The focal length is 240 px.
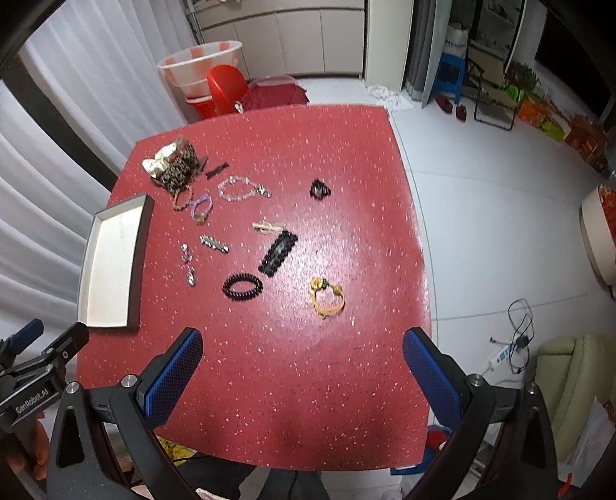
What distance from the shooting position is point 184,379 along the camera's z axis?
87mm

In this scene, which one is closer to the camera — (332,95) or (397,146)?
(397,146)

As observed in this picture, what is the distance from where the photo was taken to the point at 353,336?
32.5 centimetres

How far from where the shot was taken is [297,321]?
0.34 m

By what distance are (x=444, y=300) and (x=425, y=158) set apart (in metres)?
0.77

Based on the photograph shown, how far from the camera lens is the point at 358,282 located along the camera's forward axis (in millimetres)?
350

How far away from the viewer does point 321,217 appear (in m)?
0.39

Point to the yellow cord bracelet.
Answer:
(326,298)

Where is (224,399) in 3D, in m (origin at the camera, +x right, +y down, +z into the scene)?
(-0.118, 0.211, 0.309)

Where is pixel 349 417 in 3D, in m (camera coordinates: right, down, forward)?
(0.070, 0.224, 0.284)

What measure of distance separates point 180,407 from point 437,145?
159.1cm

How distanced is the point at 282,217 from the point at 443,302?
0.80 metres

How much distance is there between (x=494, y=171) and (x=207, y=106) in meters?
1.76

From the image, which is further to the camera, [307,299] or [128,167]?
[128,167]

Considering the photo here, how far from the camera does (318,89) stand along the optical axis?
136.4cm

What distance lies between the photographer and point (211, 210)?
42.0 centimetres

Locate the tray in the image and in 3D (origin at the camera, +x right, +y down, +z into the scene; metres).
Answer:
(112, 265), at (-0.423, 0.007, 0.407)

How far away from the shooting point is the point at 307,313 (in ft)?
1.12

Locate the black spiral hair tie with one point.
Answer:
(243, 287)

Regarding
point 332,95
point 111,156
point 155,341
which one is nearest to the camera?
point 155,341
